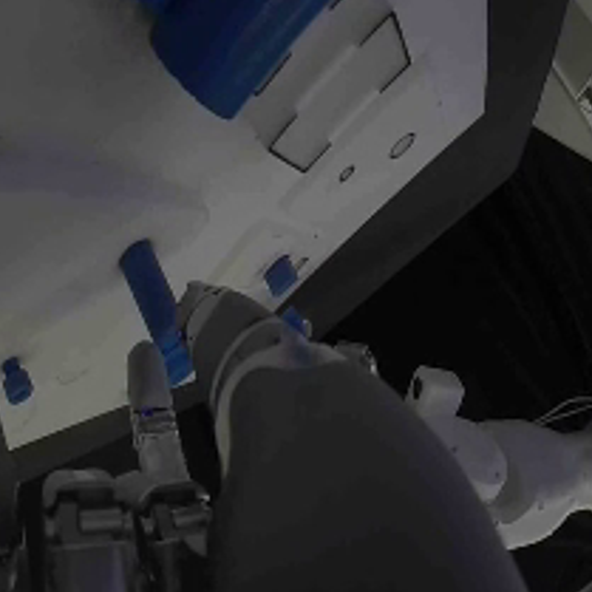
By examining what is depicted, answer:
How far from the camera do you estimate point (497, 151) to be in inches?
19.01

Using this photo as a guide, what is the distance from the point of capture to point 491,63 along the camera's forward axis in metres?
0.268

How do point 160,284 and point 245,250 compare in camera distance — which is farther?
point 245,250

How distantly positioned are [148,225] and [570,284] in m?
1.537

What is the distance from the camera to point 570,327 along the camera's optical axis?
1.234 metres

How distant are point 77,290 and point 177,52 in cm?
9.6

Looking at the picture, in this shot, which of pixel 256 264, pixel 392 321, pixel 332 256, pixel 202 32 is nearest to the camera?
pixel 202 32

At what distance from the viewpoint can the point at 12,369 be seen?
0.139 metres

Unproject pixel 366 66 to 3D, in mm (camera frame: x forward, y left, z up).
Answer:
(157, -31, 79)

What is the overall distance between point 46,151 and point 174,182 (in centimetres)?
6.4

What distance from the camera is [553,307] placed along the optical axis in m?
1.248

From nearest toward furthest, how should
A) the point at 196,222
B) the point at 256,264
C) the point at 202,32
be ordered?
the point at 202,32
the point at 196,222
the point at 256,264

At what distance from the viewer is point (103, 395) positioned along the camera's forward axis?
0.948 ft

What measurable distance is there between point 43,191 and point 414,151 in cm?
27.8

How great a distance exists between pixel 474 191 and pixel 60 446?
0.639 metres

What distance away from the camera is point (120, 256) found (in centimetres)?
15.5

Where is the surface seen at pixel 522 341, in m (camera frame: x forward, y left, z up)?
(1.240, -0.803, -0.085)

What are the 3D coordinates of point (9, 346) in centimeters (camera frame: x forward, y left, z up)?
(13.4, 12.2, -1.1)

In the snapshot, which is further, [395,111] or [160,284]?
[395,111]

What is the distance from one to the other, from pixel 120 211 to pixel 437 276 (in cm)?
127.9

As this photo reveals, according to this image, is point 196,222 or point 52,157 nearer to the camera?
point 52,157

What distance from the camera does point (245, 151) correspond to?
184 mm

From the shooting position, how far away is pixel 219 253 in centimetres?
24.6
